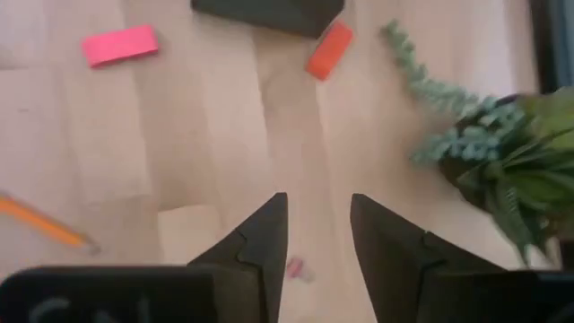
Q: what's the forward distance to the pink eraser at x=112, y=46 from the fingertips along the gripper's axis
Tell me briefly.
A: 4.7 inches.
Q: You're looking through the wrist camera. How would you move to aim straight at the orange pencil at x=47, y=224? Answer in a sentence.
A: Go 6.5 inches to the left and 1.9 inches down.
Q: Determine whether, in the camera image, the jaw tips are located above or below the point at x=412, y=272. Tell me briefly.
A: In the camera image, the jaw tips are above the point at x=412, y=272.
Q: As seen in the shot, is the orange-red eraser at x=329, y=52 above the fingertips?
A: Yes.
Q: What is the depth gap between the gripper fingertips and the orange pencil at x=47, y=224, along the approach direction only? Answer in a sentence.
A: The orange pencil at x=47, y=224 is 2.6 inches ahead.
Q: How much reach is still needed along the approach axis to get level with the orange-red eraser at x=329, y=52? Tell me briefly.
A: 6.2 inches forward.
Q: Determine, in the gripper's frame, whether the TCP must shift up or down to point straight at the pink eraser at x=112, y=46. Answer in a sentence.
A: In the gripper frame, the vertical direction toward the pink eraser at x=112, y=46 is up.
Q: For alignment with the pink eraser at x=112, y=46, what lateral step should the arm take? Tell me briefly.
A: For the pink eraser at x=112, y=46: 5.2 inches to the left.
